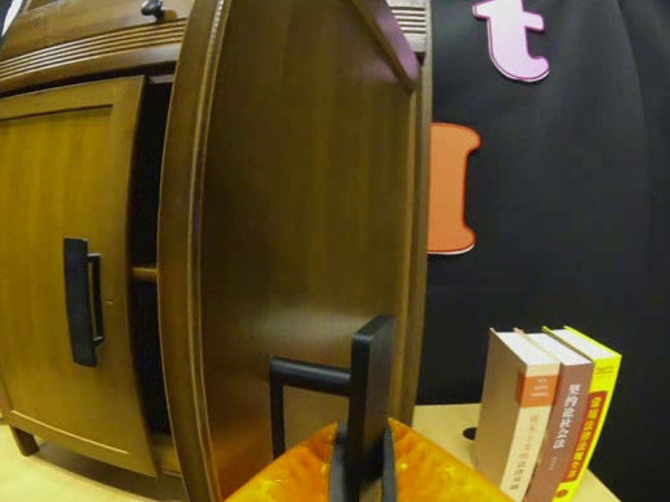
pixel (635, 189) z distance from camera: 0.887 m
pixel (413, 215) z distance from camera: 0.382 m
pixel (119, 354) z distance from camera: 0.422 m
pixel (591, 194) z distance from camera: 0.907 m
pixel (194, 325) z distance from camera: 0.114 m
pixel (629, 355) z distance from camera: 0.892 m
